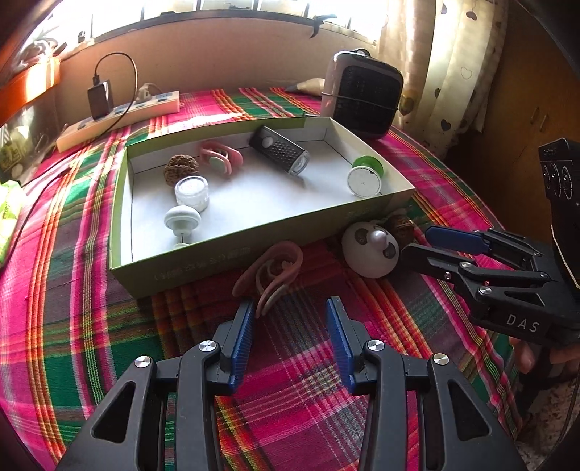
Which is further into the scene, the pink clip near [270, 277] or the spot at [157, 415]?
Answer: pink clip near [270, 277]
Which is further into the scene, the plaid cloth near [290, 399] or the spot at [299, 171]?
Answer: spot at [299, 171]
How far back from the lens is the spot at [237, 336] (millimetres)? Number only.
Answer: 85
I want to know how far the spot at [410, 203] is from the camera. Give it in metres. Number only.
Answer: 0.22
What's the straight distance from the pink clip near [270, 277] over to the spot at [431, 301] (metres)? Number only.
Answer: 0.13
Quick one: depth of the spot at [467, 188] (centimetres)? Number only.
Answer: 31
